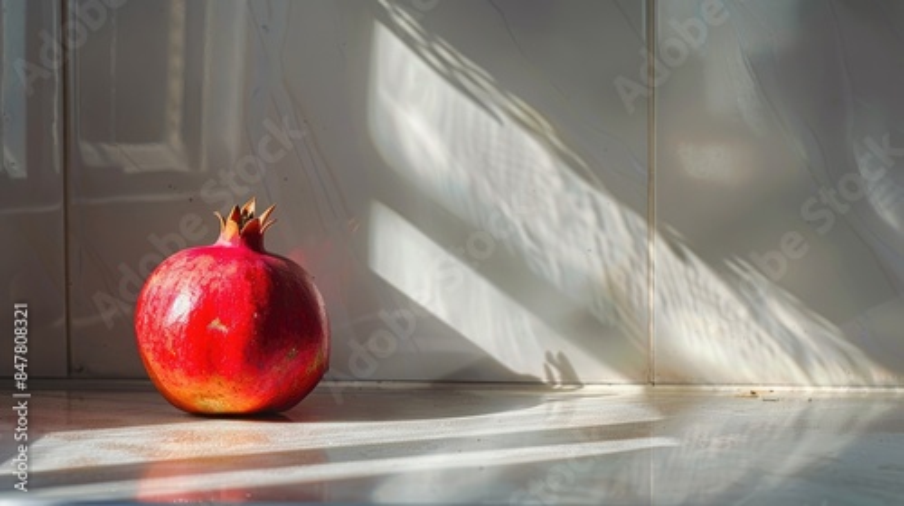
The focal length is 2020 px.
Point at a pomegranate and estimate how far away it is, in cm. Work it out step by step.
Pixel: (232, 324)
Endpoints: (217, 214), (257, 412)
Span in the image = sqrt((257 - 217)^2 + (412 - 214)^2) = 202 px
Real span ≈ 9.7 cm
Distance = focal length * real span / span in the image = 2020 * 9.7 / 202 = 97.0 cm
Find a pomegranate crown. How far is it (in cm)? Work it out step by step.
Pixel: (244, 224)
Endpoints: (221, 232), (273, 219)
Span in the image = sqrt((273 - 221)^2 + (232 - 219)^2) = 54 px
Real span ≈ 2.7 cm
Distance = focal length * real span / span in the image = 2020 * 2.7 / 54 = 101.0 cm
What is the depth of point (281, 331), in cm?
96.7
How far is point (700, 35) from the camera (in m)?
1.083
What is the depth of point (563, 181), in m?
1.090
